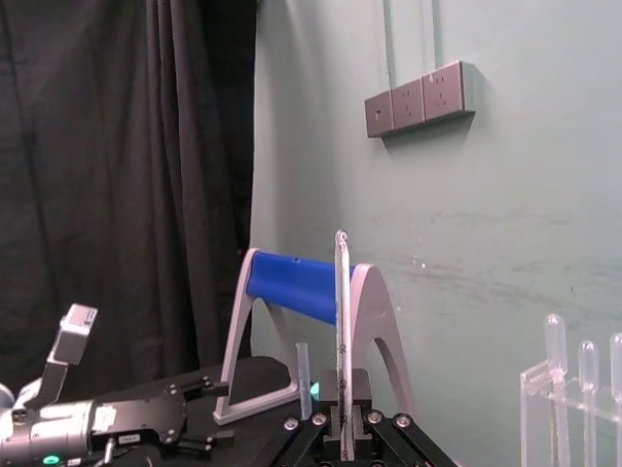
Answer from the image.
- lens-to-surface at (474, 418) distance: 77.9 centimeters.
- camera-to-surface at (614, 207) distance: 55.4 centimeters.
- deeper of the surface at (122, 286) and the surface at (199, 164): The surface at (122, 286).
- nearest pick (the surface at (49, 432), the surface at (10, 251)): The surface at (49, 432).
- the surface at (124, 81) distance from lens: 120.2 centimeters.
